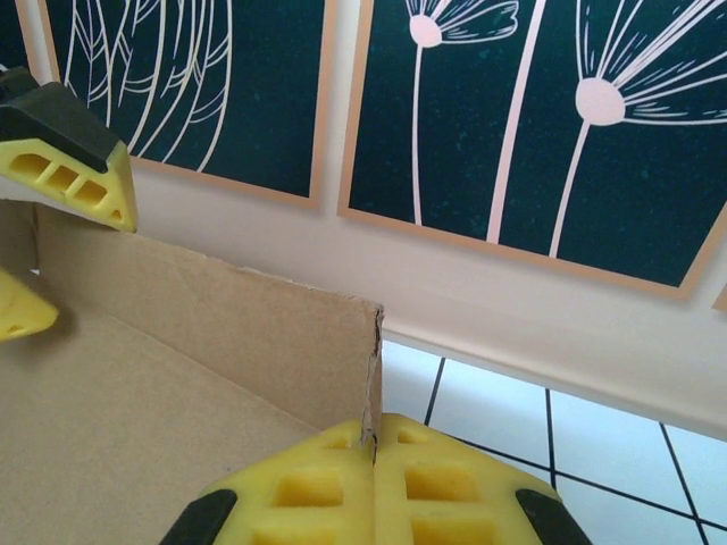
est. distance the point at x=595, y=511 to the point at x=60, y=182 (centimetres): 37.3
distance camera to the point at x=477, y=382 (centimetres): 41.5
the point at x=60, y=182 distance to camera (centimetres): 17.2
distance camera to the point at x=595, y=511 (centimetres): 31.2
the point at x=278, y=430 distance from lens (centimetres): 16.5
the point at x=329, y=392 depth (centimetres): 14.6
